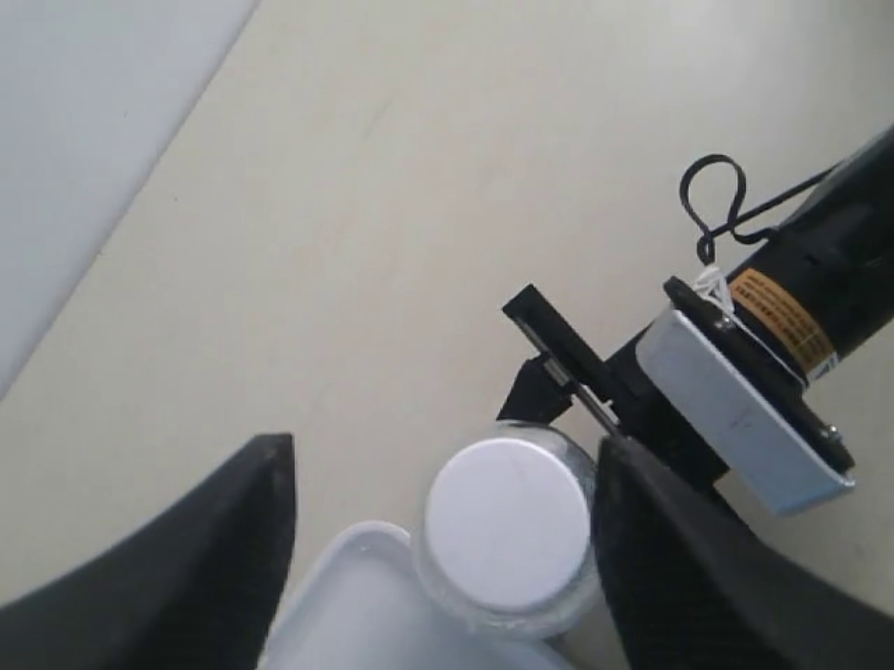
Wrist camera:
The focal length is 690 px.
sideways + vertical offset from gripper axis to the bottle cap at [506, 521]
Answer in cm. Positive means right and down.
1.3, 3.3

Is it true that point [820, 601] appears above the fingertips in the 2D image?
no

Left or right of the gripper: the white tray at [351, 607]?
left

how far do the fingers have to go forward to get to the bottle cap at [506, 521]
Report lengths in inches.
1.3

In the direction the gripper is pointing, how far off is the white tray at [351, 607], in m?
0.191

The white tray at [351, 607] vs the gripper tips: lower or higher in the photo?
lower

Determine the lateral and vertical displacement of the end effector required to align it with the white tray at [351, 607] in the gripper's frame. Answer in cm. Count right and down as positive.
-5.2, 21.2

